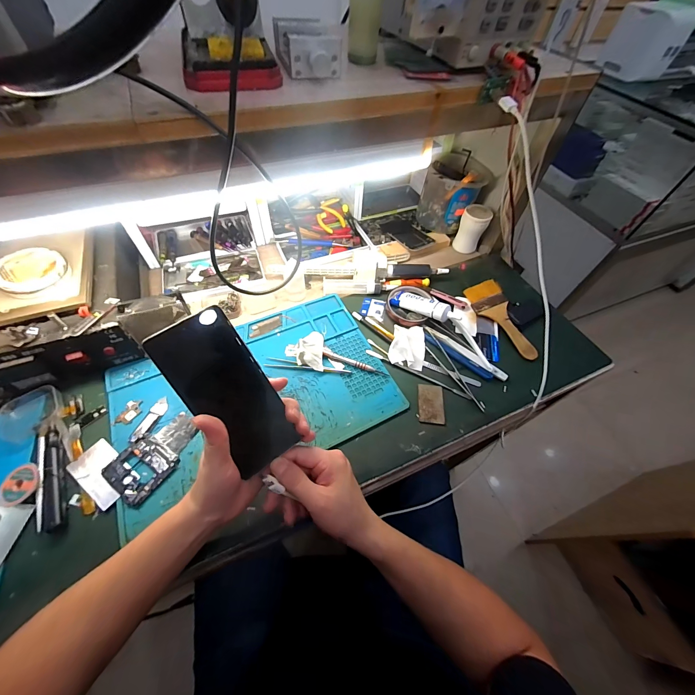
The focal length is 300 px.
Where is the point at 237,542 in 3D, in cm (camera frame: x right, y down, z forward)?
(-12.4, 22.1, 34.0)

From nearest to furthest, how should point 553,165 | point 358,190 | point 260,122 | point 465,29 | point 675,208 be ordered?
1. point 260,122
2. point 465,29
3. point 358,190
4. point 675,208
5. point 553,165

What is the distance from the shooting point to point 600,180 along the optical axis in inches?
37.73

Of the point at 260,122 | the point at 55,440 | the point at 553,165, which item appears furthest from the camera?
the point at 553,165

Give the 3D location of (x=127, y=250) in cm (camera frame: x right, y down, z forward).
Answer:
(-38.5, -16.9, 52.5)

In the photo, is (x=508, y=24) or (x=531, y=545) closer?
(x=508, y=24)

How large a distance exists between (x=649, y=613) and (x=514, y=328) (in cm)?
85.1

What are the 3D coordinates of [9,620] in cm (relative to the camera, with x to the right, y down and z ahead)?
(-33.0, 26.7, 29.3)

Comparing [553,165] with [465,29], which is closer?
[465,29]

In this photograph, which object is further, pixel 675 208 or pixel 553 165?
pixel 553 165

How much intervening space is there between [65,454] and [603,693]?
141.4 centimetres

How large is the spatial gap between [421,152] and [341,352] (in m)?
0.30

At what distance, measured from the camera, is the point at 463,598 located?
1.031ft

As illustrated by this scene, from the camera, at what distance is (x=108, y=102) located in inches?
10.25

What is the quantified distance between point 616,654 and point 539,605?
0.18 metres

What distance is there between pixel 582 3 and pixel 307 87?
1.82m

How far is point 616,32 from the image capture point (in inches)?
33.09

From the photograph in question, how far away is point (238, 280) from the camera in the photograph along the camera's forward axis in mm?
564

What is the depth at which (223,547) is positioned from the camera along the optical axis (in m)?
0.34

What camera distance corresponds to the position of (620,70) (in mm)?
851

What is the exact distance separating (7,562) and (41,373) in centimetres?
21.1

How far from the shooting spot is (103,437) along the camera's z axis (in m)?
0.39

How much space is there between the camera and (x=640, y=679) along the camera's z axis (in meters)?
0.79
